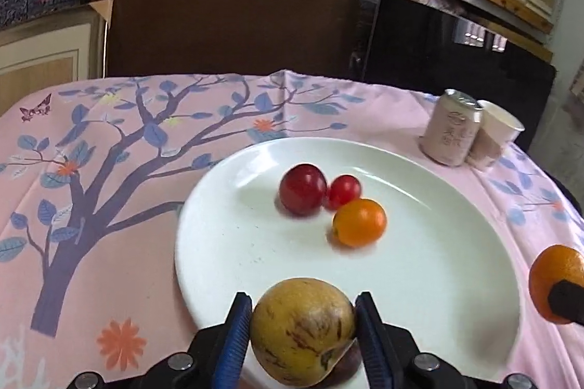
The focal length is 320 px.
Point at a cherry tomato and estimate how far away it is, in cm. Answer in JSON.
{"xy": [345, 191], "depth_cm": 25.6}
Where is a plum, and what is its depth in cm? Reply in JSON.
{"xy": [303, 189], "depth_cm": 24.1}
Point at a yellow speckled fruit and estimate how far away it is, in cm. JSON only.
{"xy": [302, 332], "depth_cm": 9.9}
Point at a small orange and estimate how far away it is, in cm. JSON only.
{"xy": [359, 222], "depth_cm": 22.8}
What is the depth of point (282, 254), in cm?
22.8
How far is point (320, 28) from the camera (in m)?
0.92
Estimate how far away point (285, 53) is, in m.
0.95
